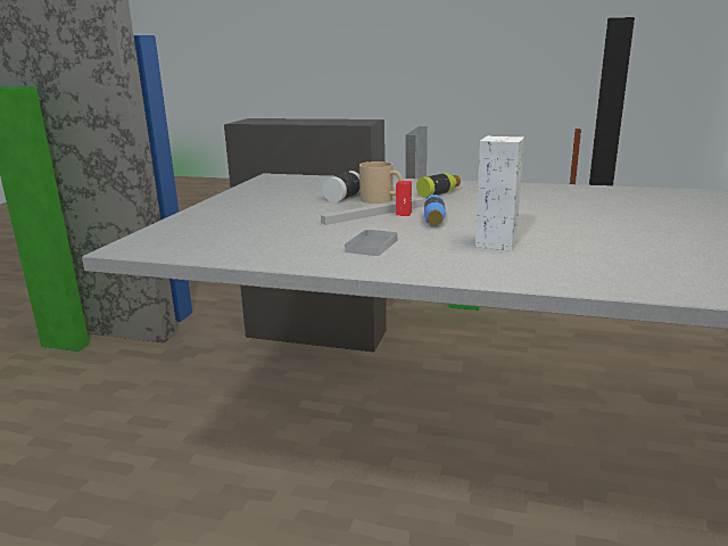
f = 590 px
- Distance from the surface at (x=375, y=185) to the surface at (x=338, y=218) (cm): 18.1
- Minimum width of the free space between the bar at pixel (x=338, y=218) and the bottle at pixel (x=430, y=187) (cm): 5.7
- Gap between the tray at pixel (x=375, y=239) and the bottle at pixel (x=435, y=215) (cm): 9.5
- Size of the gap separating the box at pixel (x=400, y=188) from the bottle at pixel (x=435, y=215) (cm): 2.9
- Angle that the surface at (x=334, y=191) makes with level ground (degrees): 90
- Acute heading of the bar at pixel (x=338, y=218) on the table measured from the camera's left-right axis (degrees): 32
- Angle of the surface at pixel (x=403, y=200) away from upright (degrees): 0
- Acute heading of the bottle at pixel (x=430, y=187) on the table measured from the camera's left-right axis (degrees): 38
